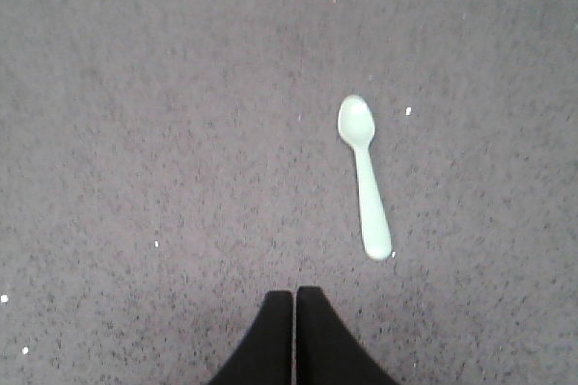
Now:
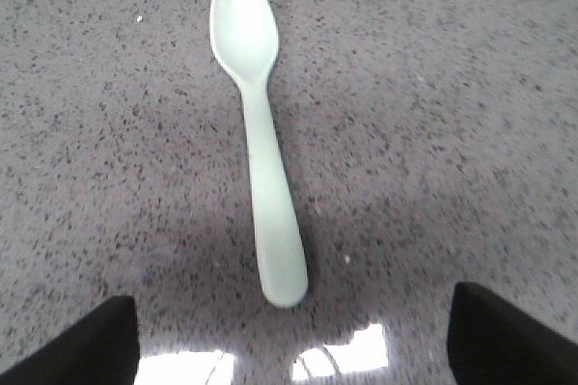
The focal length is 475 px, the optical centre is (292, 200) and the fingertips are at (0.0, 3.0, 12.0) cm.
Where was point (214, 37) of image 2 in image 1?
[340, 124]
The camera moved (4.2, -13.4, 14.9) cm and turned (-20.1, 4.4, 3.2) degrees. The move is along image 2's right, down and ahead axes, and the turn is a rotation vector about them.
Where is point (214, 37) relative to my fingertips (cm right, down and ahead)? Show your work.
Same point in image 1: (340, 124)
Lens distortion: small
With the camera's turn undone = (340, 124) rotated by (20.1, -4.4, -3.2) degrees = (297, -66)
Shift in y = -66 − 37 = -103 px
Pixels from centre = -66 − 200 = -266 px
Depth = (focal length × move down − pixels from centre × move ahead) / shift = (475 × (-13.4) − (-266) × 14.9) / (-103) = (-6365 − (-3963.4)) / (-103) = -2401.6 / (-103) = 23.3 cm
Right of the camera = (x − centre x) × depth / focal length = (214 − 292) × 23.3 / 475 = -3.8 cm
Down from the camera = (y − centre y) × depth / focal length = (37 − 200) × 23.3 / 475 = -8.0 cm
Offset = (right, down, depth) − fingertips = (-3.8, -8.0, 23.3) − (0.0, 3.0, 12.0) = (-3.8, -11.0, 11.3) cm
Between the fingers? no
